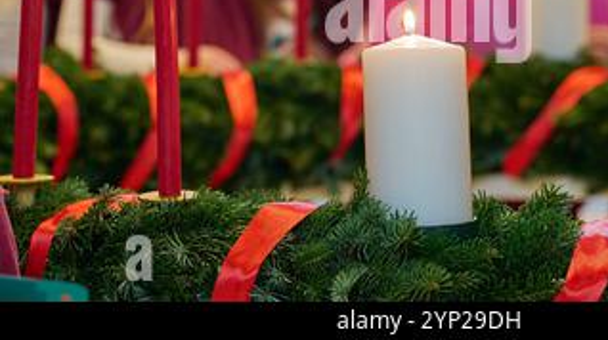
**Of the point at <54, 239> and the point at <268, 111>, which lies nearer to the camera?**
point at <54, 239>

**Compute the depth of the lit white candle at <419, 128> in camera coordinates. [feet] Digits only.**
6.7

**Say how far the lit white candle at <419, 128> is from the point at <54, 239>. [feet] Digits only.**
1.0

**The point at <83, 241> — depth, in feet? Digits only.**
6.6

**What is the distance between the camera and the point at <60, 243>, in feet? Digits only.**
6.6

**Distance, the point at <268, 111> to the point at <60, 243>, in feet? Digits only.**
3.5

